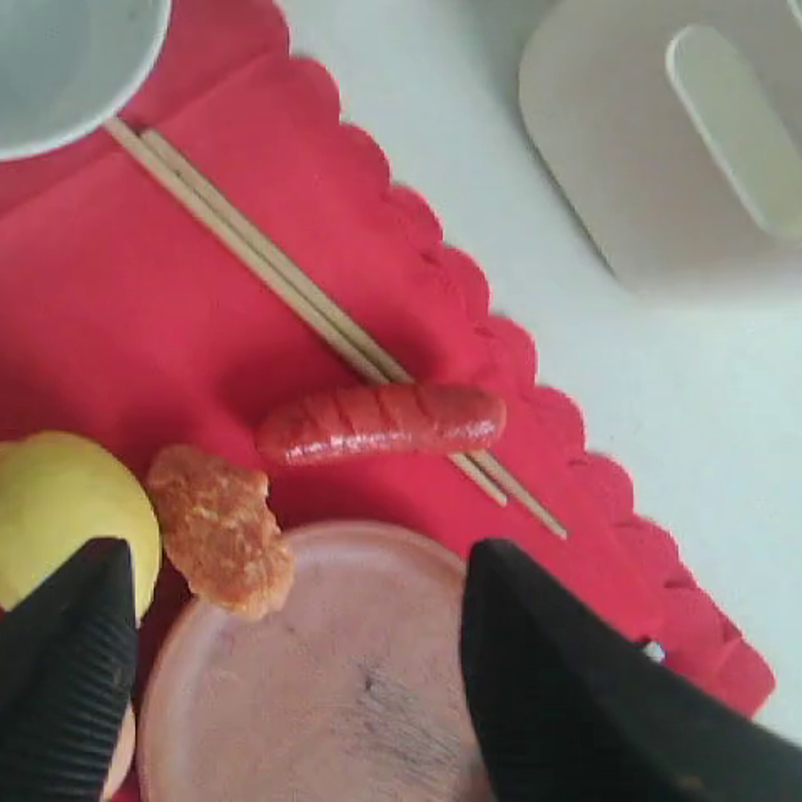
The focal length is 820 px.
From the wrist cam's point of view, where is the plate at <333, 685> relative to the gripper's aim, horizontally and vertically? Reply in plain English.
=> About 1.5 centimetres right and 14.7 centimetres down.
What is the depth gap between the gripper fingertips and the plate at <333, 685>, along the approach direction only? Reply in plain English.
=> Around 14.9 centimetres forward.
